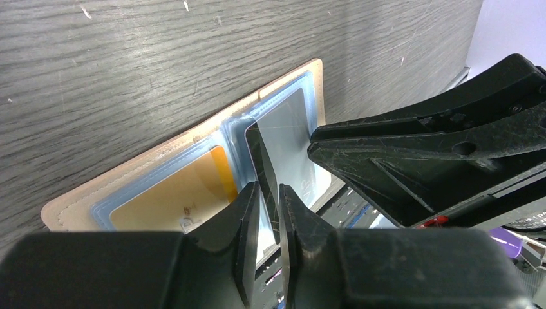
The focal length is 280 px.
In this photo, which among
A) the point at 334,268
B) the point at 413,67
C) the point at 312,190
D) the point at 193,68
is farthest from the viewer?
the point at 413,67

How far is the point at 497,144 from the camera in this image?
0.415ft

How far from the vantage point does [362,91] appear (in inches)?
9.36

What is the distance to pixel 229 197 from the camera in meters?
0.14

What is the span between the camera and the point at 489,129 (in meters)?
0.13

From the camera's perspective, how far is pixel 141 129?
10.7cm

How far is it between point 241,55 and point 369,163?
9.3cm

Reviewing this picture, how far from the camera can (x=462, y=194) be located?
0.15 m

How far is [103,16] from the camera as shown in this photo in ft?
0.28

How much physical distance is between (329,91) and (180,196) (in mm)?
128

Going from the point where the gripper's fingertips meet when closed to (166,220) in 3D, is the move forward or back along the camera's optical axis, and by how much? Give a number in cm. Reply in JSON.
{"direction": "back", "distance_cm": 2.8}

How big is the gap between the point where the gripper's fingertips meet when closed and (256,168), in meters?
0.01

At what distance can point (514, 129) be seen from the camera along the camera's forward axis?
126 mm

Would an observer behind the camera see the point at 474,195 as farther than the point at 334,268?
Yes

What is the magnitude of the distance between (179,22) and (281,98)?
0.221 ft

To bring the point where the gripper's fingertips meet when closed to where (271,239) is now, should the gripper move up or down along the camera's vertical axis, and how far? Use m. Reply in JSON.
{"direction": "down", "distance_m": 0.038}

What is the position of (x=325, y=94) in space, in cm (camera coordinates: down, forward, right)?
(-4.3, 19.6, 3.7)

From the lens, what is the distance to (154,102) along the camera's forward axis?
0.11 meters

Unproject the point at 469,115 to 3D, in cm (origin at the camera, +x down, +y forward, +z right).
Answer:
(-2.2, 15.5, 11.0)

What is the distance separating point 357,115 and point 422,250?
22.7 cm

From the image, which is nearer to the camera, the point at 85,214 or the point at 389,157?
the point at 85,214

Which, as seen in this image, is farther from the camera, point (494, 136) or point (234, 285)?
point (494, 136)

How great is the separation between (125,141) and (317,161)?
105mm

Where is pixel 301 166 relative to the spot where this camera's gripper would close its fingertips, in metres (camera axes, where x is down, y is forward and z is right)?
(-0.011, 0.037, 0.022)

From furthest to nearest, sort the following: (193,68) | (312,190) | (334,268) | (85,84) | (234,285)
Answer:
(312,190)
(193,68)
(85,84)
(234,285)
(334,268)

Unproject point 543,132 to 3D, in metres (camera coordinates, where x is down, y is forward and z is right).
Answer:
(-0.010, 0.117, 0.115)
